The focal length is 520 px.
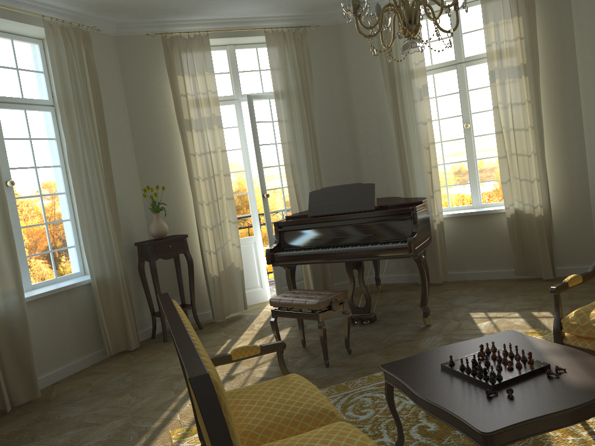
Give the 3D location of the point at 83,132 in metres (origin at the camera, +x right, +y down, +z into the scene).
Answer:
(-2.16, -0.91, 5.21)

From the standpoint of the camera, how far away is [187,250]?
590 centimetres

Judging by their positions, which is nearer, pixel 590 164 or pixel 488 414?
pixel 488 414

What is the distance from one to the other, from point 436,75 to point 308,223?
2902 mm

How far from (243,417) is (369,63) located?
542 centimetres

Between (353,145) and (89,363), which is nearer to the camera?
(89,363)

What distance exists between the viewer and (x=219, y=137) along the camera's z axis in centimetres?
617

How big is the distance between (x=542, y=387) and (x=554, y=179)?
14.0 feet

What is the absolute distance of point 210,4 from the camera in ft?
18.6

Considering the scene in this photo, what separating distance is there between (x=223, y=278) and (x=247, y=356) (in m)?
3.61

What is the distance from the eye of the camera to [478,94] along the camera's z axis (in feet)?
21.1

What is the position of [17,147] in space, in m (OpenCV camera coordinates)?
(-2.76, -0.74, 5.08)

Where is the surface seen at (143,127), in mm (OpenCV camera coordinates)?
(-1809, -1125, 6067)

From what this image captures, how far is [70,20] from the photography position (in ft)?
17.6

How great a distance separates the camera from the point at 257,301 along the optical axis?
6876 millimetres

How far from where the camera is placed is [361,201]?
5.01 meters

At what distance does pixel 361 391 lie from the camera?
144 inches

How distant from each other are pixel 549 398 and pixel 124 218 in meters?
4.80

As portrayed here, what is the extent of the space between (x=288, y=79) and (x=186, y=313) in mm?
3119

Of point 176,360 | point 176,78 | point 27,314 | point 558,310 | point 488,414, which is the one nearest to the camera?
point 488,414

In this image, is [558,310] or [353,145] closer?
[558,310]

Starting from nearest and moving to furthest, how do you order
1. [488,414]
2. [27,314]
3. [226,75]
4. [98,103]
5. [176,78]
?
[488,414]
[27,314]
[98,103]
[176,78]
[226,75]

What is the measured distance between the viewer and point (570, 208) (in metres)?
5.86
